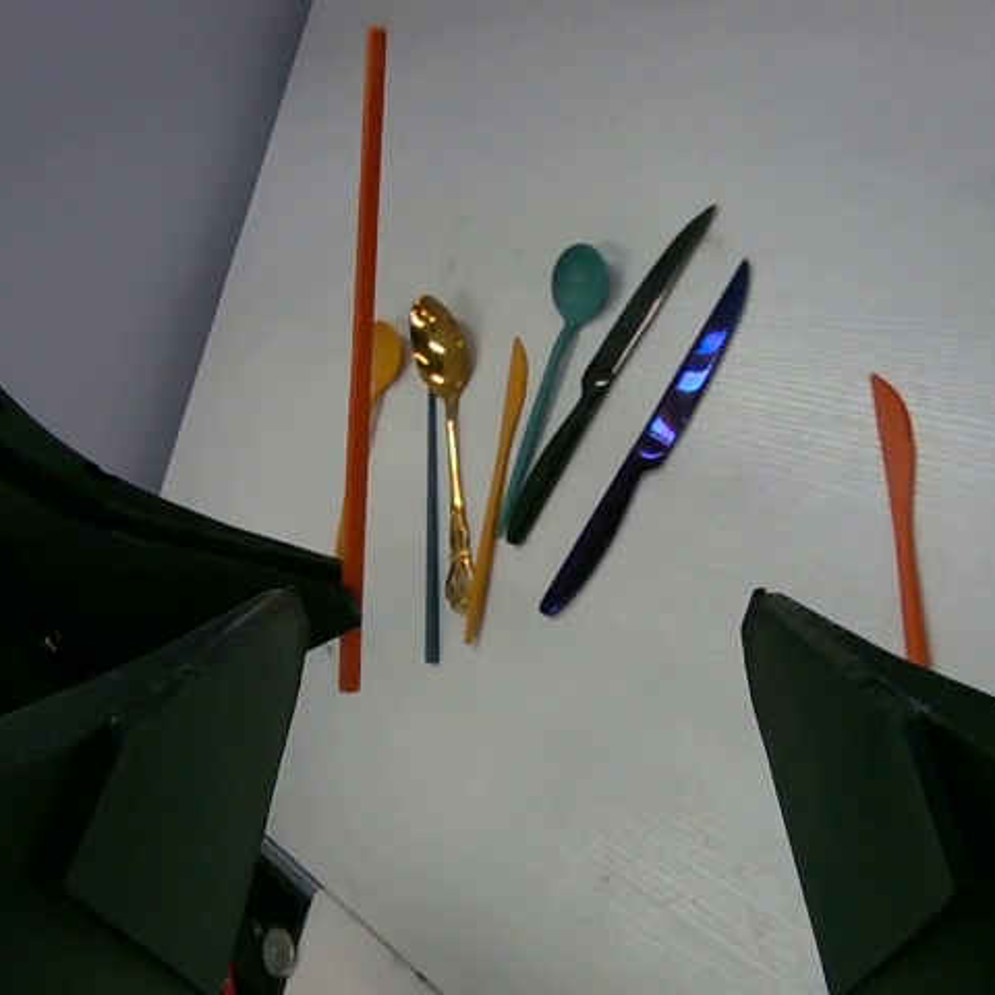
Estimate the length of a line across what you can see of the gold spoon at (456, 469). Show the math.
True size ≈ 18.1 cm
Opposite edges: (432, 296), (472, 577)
Apparent size = √((472 − 432)² + (577 − 296)²) = 284 px
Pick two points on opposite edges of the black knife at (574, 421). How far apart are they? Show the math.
True size ≈ 20.5 cm
Opposite edges: (506, 538), (694, 218)
Apparent size = √((694 − 506)² + (538 − 218)²) = 371 px
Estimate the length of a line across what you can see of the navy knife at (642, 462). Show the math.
True size ≈ 20.2 cm
Opposite edges: (553, 614), (749, 282)
Apparent size = √((749 − 553)² + (614 − 282)²) = 386 px
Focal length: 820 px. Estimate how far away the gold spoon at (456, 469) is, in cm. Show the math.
Depth = focal length × true size ÷ apparent size = 820 × 18.1 ÷ 284 = 52.3 cm
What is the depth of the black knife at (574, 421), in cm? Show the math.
Depth = focal length × true size ÷ apparent size = 820 × 20.5 ÷ 371 = 45.3 cm
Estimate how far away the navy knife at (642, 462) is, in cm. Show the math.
Depth = focal length × true size ÷ apparent size = 820 × 20.2 ÷ 386 = 42.9 cm
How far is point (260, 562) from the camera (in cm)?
23.9
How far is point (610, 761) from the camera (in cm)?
41.3
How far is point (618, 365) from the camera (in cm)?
45.4
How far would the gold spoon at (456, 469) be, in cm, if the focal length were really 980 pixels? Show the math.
Depth = focal length × true size ÷ apparent size = 980 × 18.1 ÷ 284 = 62.5 cm
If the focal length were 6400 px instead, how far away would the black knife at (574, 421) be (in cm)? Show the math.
Depth = focal length × true size ÷ apparent size = 6400 × 20.5 ÷ 371 = 353.6 cm
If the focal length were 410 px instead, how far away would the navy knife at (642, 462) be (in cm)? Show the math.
Depth = focal length × true size ÷ apparent size = 410 × 20.2 ÷ 386 = 21.5 cm
